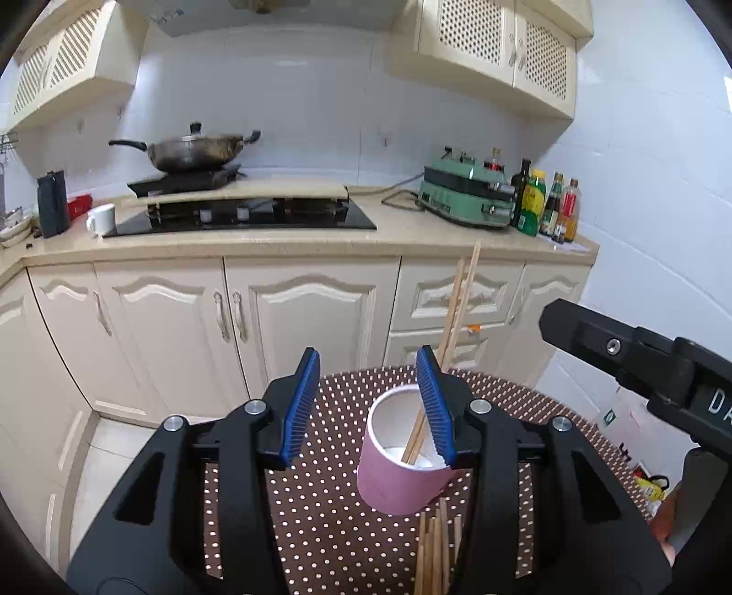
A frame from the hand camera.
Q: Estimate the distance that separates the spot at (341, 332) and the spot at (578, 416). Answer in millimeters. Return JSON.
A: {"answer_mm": 552}
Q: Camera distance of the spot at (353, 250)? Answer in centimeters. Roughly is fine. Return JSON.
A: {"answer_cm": 59}
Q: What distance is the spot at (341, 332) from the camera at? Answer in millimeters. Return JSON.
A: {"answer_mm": 694}
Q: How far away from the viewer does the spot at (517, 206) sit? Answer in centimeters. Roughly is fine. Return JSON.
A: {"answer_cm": 89}
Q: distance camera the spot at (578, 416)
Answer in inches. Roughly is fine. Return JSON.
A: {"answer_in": 11}
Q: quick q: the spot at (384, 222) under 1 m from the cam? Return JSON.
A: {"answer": true}
